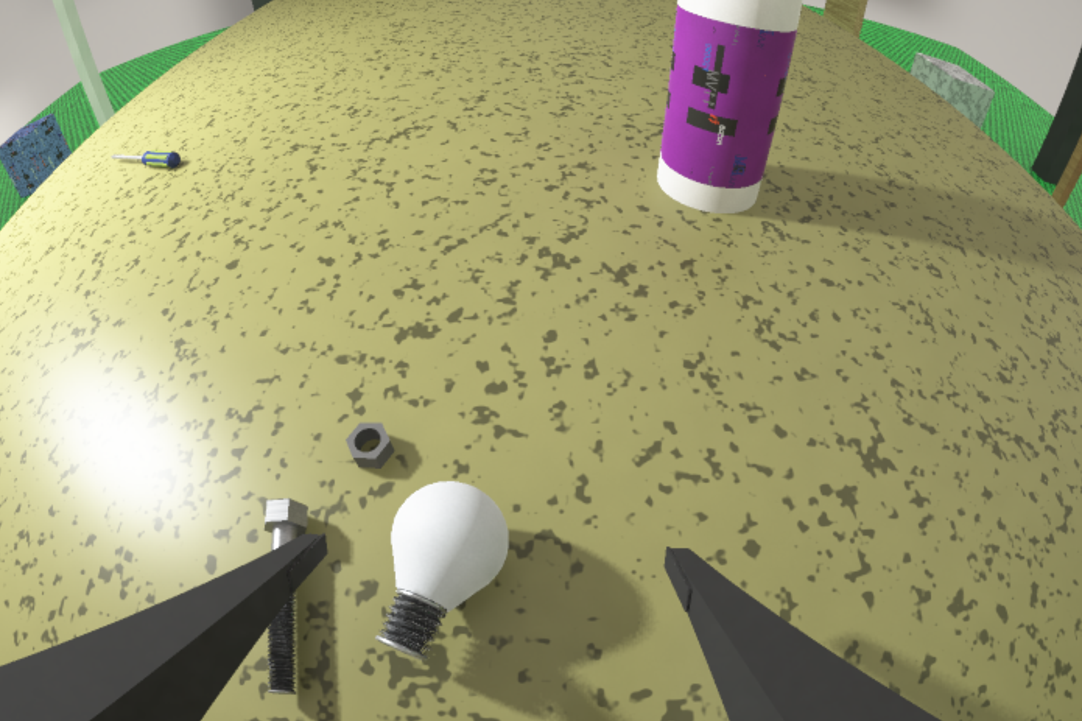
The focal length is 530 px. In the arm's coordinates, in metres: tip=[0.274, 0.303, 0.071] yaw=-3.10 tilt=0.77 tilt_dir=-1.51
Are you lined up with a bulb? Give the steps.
Bulb: at (441, 559)
Spot straight below the gripper: (502, 593)
Gap right in the picture ≈ -0.012 m
Gap up in the picture ≈ 0.000 m
Picture right, in the arm's axes = (cos(yaw), sin(yaw)) = (cos(-3.10), sin(-3.10)) = (-0.999, -0.042)
Picture up, in the arm's axes = (-sin(yaw), cos(yaw)) = (0.042, -0.999)
Move = gap right × picture right + gap up × picture up = -0.012 × (-0.999, -0.042) + 0.000 × (0.042, -0.999) = (0.012, 0.001) m
New position = tip + move = (0.274, 0.303) + (0.012, 0.001) = (0.286, 0.304) m
Distance to move = √(0.012² + 0.001²) = 0.012 m
Lined up (within 0.02 m)? 0.012 < 0.02, so yes
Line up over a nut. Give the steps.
Nut: at (363, 438)
Spot straight below the gripper: (502, 593)
Gap right in the picture ≈ -0.047 m
Gap up in the picture ≈ 0.047 m
Picture right, in the arm's axes = (cos(yaw), sin(yaw)) = (cos(-3.10), sin(-3.10)) = (-0.999, -0.042)
Picture up, in the arm's axes = (-sin(yaw), cos(yaw)) = (0.042, -0.999)
Move = gap right × picture right + gap up × picture up = -0.047 × (-0.999, -0.042) + 0.047 × (0.042, -0.999) = (0.049, -0.045) m
New position = tip + move = (0.274, 0.303) + (0.049, -0.045) = (0.323, 0.258) m
Distance to move = √(0.049² + (-0.045)²) = 0.067 m
Already lined up (within 0.02 m)? 0.067 ≥ 0.02, so no
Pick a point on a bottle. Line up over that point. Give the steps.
Bottle: at (726, 91)
Spot straight below the gripper: (502, 593)
Gap right in the picture ≈ 0.087 m
Gap up in the picture ≈ 0.177 m
Picture right, in the arm's axes = (cos(yaw), sin(yaw)) = (cos(-3.10), sin(-3.10)) = (-0.999, -0.042)
Picture up, in the arm's axes = (-sin(yaw), cos(yaw)) = (0.042, -0.999)
Move = gap right × picture right + gap up × picture up = 0.087 × (-0.999, -0.042) + 0.177 × (0.042, -0.999) = (-0.079, -0.180) m
New position = tip + move = (0.274, 0.303) + (-0.079, -0.180) = (0.195, 0.123) m
Distance to move = √((-0.079)² + (-0.180)²) = 0.197 m
Already lined up (within 0.02 m)? 0.197 ≥ 0.02, so no
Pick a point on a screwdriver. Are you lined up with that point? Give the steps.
Screwdriver: at (156, 159)
Spot straight below the gripper: (502, 593)
Gap right in the picture ≈ -0.276 m
Gap up in the picture ≈ 0.265 m
Picture right, in the arm's axes = (cos(yaw), sin(yaw)) = (cos(-3.10), sin(-3.10)) = (-0.999, -0.042)
Picture up, in the arm's axes = (-sin(yaw), cos(yaw)) = (0.042, -0.999)
Move = gap right × picture right + gap up × picture up = -0.276 × (-0.999, -0.042) + 0.265 × (0.042, -0.999) = (0.287, -0.253) m
New position = tip + move = (0.274, 0.303) + (0.287, -0.253) = (0.561, 0.050) m
Distance to move = √(0.287² + (-0.253)²) = 0.383 m
Lined up (within 0.02 m)? 0.383 ≥ 0.02, so no
